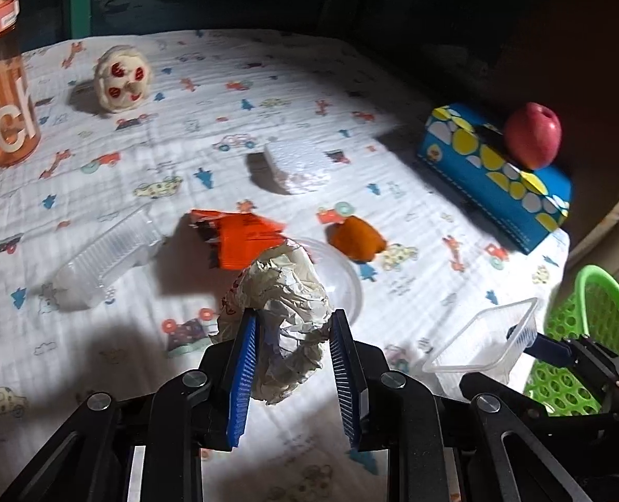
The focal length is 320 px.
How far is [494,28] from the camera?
44.0 cm

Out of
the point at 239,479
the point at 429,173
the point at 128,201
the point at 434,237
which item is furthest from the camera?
the point at 429,173

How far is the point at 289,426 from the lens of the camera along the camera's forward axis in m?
0.19

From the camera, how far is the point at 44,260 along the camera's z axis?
20.3 centimetres

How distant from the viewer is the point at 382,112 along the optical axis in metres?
0.49

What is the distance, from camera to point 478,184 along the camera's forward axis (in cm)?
37.3

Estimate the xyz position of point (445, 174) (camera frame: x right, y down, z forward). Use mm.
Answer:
(190, -104, 408)

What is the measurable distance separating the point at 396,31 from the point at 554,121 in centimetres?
50.5

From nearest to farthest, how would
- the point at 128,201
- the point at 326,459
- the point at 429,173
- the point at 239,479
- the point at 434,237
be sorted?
the point at 239,479
the point at 326,459
the point at 128,201
the point at 434,237
the point at 429,173

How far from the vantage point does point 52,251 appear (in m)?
0.21

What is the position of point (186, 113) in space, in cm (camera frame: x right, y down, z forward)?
(-15.8, -17.8, 36.5)

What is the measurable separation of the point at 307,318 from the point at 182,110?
0.37 metres

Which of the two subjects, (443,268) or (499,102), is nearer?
(443,268)

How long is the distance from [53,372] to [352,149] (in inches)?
15.82

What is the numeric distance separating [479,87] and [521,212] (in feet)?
1.20

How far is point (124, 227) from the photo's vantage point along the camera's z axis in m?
0.19

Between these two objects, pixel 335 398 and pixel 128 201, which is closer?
pixel 335 398

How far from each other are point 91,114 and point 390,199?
15.69 inches

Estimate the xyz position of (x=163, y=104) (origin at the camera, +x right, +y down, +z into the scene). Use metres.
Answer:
(-0.195, -0.197, 0.367)

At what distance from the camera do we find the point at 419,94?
2.010 feet

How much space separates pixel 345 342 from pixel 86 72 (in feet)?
1.87

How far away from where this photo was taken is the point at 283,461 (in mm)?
176

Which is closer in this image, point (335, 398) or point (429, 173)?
point (335, 398)
